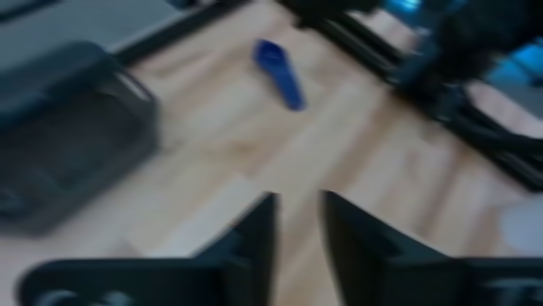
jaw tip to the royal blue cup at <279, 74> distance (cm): 37
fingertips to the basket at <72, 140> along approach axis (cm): 23
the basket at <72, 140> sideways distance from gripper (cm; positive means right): -26
